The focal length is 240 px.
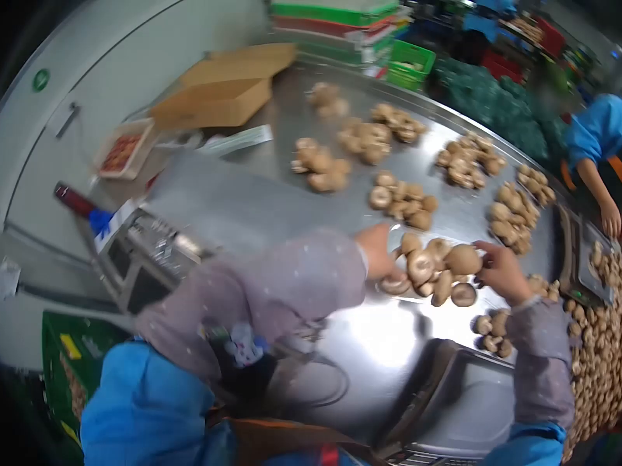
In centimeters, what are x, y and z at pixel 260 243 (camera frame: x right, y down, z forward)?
(-8.7, 1.7, 40.6)

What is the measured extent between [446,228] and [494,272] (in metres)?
0.312

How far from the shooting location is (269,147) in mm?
687

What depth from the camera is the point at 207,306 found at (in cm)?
18.6

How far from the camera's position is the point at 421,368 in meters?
0.433

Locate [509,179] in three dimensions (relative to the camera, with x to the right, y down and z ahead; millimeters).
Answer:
(643, -175, 566)

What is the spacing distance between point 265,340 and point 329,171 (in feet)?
1.481

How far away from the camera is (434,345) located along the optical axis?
0.444 metres

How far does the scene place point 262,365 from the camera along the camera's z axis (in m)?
0.381

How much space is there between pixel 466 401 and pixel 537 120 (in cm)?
223.4

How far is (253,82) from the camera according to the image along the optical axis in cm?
66.5

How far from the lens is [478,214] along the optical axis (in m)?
0.556

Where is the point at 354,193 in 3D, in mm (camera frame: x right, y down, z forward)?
(111, -101, 598)

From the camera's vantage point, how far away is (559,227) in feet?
1.623

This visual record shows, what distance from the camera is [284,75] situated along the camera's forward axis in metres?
0.854

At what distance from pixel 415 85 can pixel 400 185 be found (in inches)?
75.80
